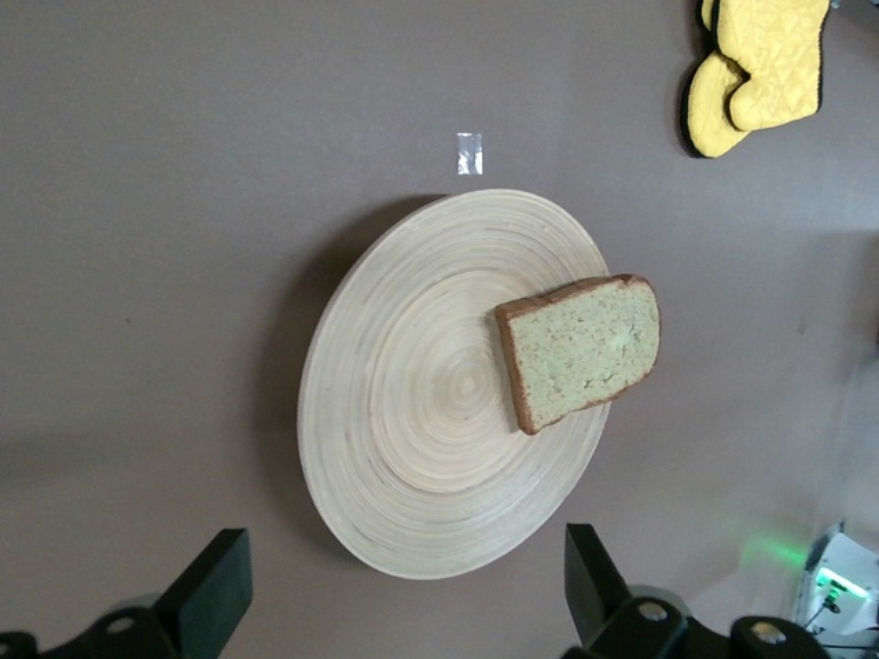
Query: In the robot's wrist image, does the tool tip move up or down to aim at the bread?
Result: up
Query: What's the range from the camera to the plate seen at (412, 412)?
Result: approx. 40.2 cm
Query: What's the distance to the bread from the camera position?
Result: approx. 44.4 cm
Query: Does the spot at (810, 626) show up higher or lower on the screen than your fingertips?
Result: lower
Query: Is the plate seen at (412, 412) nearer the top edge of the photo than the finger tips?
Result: yes
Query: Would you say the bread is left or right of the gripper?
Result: right
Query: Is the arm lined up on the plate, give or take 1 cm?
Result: no
